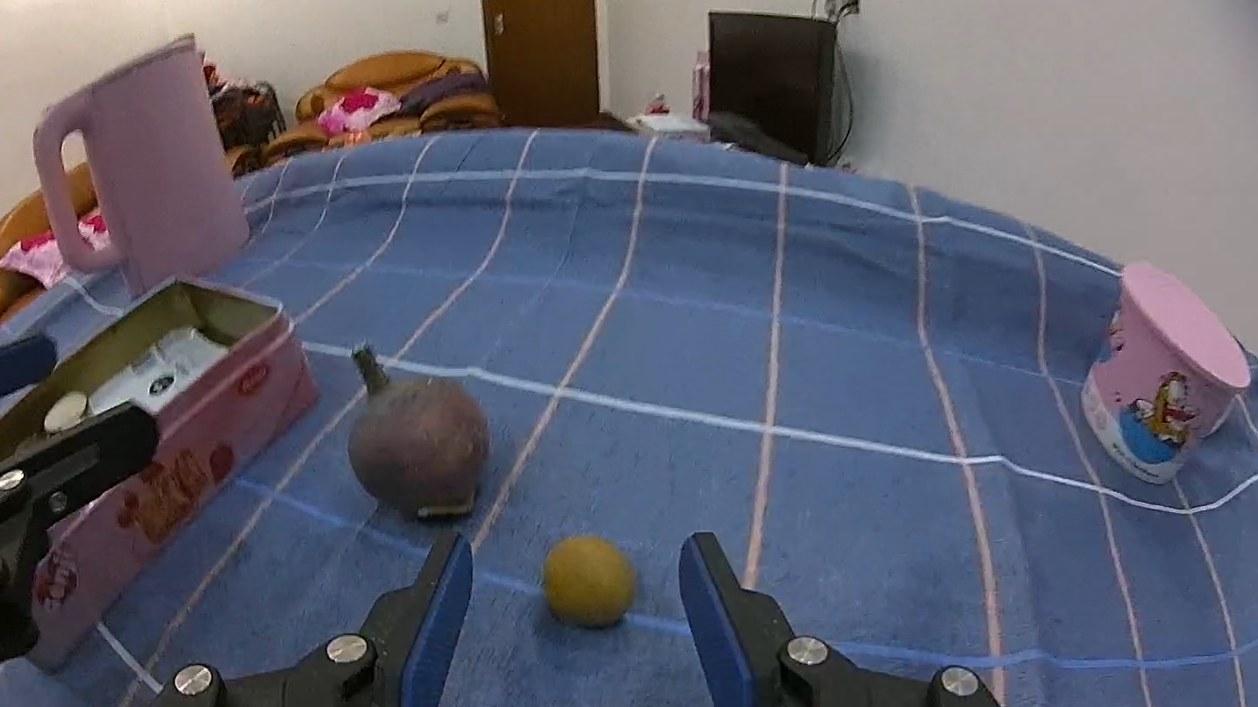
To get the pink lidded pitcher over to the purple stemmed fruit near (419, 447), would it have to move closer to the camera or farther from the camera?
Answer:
closer
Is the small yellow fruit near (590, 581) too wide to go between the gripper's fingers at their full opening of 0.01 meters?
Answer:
Yes.
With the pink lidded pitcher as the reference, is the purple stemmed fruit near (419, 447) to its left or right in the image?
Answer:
right
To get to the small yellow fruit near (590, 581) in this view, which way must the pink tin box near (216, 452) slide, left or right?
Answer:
right
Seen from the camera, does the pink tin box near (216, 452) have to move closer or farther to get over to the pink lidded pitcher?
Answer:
farther
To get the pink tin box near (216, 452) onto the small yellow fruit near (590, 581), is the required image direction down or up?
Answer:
down
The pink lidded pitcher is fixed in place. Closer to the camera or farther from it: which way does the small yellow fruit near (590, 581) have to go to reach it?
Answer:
farther
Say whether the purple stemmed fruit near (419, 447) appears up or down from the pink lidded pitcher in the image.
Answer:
down
